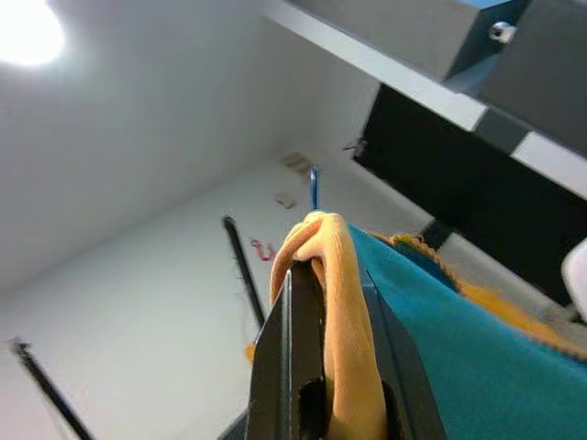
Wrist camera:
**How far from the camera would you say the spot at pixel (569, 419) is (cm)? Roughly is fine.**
11 cm

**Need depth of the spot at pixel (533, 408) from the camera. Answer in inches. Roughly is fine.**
4 in

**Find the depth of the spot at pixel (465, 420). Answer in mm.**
96 mm

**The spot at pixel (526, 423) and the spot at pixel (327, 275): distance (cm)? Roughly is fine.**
7 cm

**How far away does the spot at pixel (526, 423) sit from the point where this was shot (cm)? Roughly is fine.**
10 cm

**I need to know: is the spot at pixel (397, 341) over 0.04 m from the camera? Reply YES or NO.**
YES

